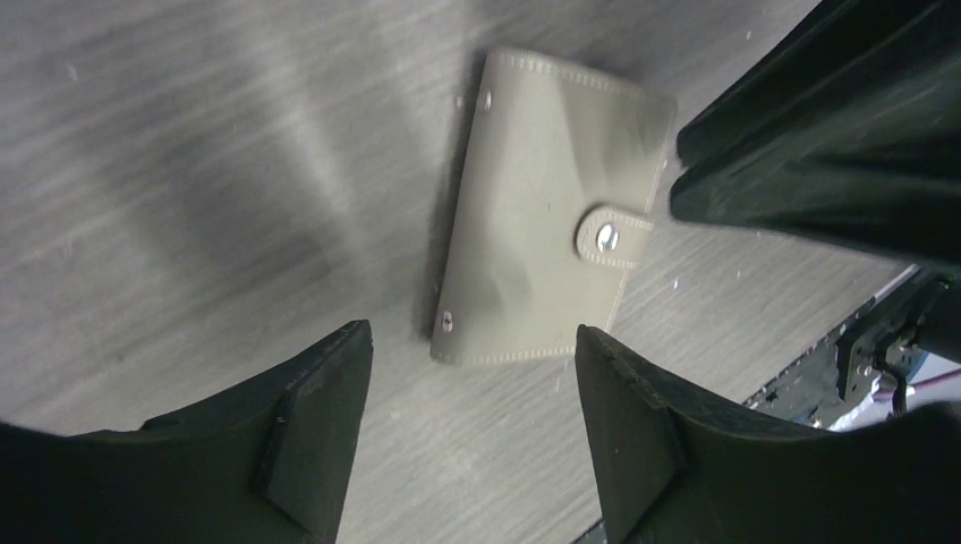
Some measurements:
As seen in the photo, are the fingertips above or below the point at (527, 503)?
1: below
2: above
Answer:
2
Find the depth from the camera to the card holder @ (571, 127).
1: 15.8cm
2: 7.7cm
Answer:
1
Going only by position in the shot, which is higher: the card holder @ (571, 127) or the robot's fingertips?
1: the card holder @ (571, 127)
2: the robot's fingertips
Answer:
1
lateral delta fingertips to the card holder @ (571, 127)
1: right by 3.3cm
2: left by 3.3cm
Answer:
1
